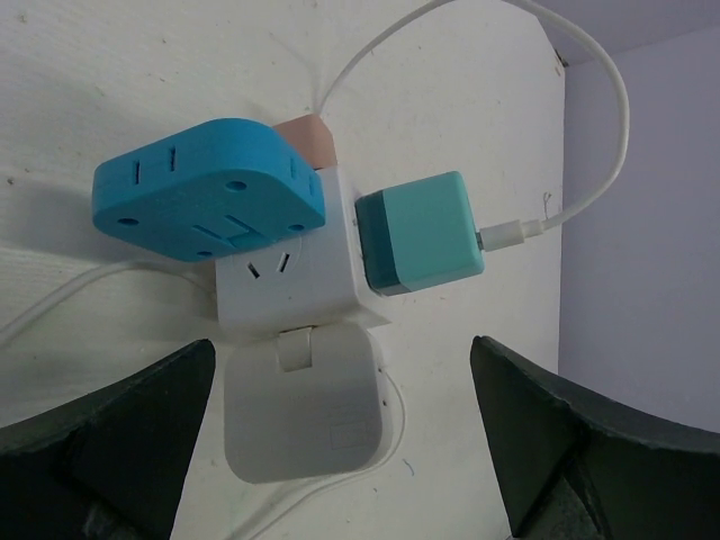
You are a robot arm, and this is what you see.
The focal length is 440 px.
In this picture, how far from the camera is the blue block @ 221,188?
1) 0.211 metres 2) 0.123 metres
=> 2
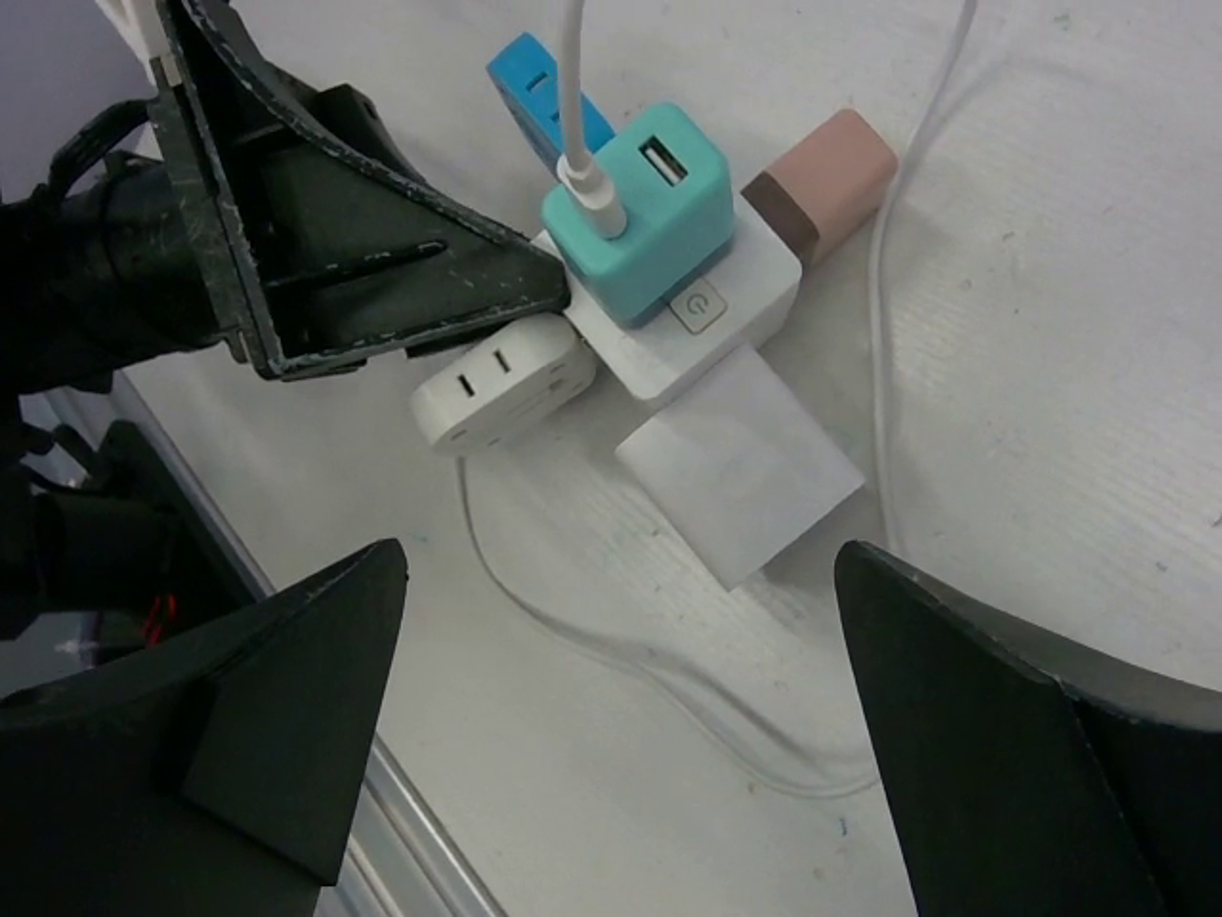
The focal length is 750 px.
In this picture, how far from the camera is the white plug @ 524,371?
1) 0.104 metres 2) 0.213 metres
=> 2
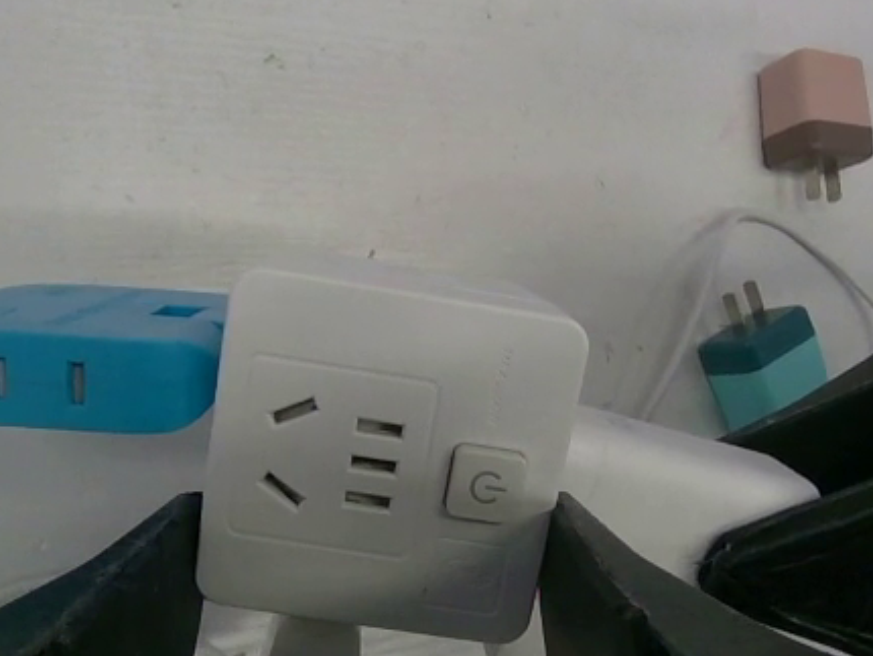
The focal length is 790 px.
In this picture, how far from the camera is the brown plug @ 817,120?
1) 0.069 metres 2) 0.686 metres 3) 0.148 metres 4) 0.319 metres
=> 4
